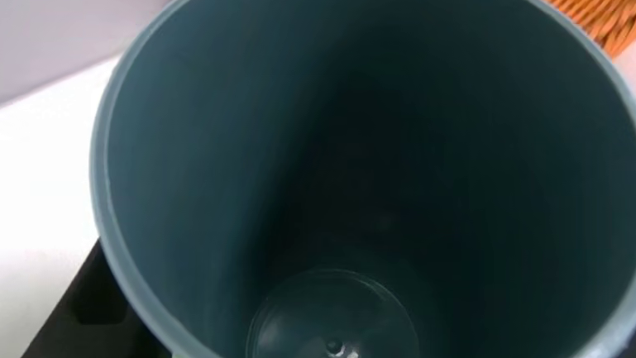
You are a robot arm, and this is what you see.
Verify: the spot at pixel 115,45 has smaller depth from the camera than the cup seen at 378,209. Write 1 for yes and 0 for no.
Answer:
0
